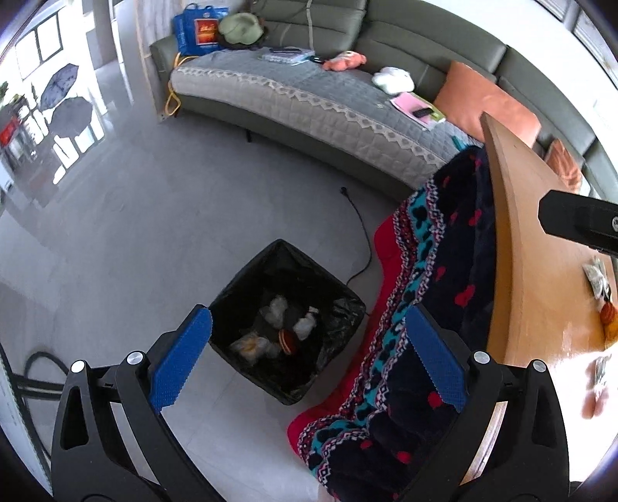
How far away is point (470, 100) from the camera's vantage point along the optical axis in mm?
756

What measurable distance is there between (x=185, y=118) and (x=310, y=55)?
89.6 centimetres

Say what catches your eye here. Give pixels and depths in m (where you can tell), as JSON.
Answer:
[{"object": "black-lined trash bin", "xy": [288, 324], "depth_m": 0.758}, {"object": "wooden table", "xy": [541, 270]}]

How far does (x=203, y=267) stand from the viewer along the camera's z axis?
0.845 metres

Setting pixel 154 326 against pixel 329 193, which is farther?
pixel 329 193

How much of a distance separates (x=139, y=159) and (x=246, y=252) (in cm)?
94.8

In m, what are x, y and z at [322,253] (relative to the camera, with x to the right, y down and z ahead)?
(0.047, 0.028, 0.940)

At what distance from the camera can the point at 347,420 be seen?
0.406 metres

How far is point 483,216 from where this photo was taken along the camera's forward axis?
32.9 centimetres

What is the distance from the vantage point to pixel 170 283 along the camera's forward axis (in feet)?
2.598

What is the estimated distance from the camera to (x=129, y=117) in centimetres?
127.0

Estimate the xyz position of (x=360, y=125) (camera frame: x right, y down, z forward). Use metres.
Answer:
(0.167, -0.409, 0.720)

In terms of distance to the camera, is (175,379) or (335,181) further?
(335,181)

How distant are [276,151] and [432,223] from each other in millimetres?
907

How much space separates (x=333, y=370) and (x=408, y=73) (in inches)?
52.69

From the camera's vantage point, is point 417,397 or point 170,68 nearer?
point 417,397

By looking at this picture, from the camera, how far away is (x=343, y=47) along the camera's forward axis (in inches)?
37.08

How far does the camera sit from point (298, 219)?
1001mm
